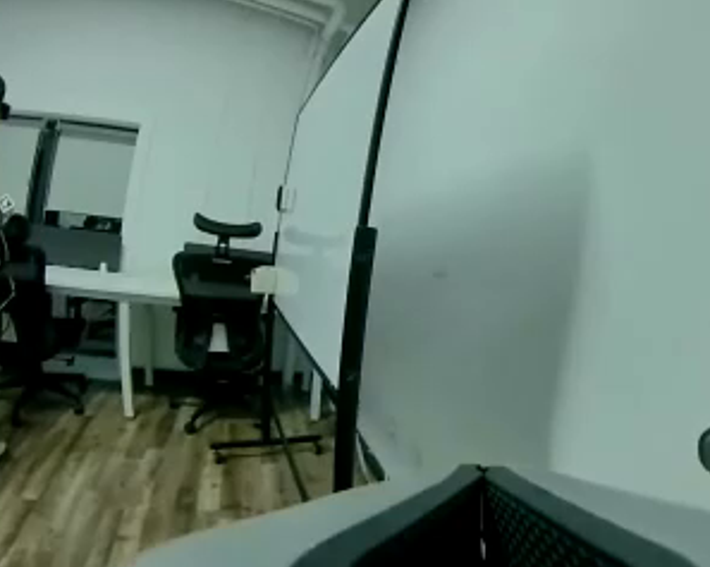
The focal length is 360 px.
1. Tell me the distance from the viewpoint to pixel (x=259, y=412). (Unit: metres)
2.4 m
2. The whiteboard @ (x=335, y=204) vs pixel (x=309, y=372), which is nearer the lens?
the whiteboard @ (x=335, y=204)
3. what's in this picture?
an office room with a wood-look floor, black office chairs by a white desk, a whiteboard on a wheeled stand and a dark object with mesh sides at the bottom edge.
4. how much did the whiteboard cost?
can't tell its price from the photo.
